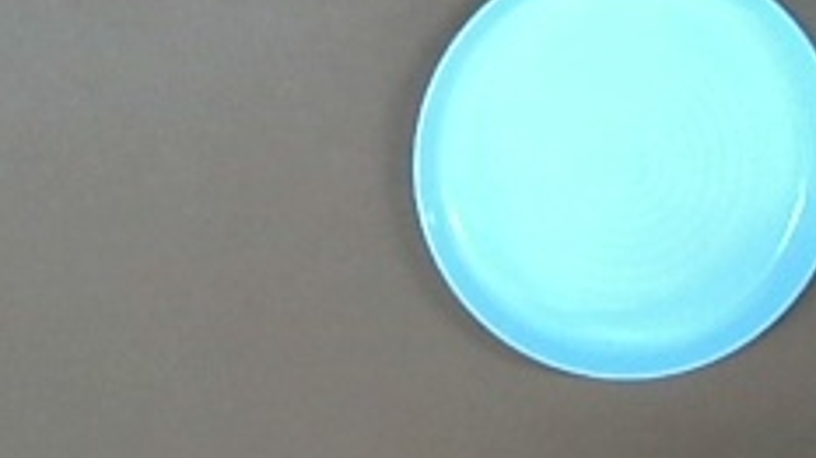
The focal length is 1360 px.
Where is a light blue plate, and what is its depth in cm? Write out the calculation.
Pixel: (635, 148)
Edges: (478, 316), (782, 12)
Size in pixels = √((782 - 478)² + (316 - 12)²) = 430 px
Real size ≈ 18.5 cm
Distance = focal length × real size / size in pixels = 1360 × 18.5 / 430 = 58.5 cm
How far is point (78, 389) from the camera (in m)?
0.619
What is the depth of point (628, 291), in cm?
60.7
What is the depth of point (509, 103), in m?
0.594
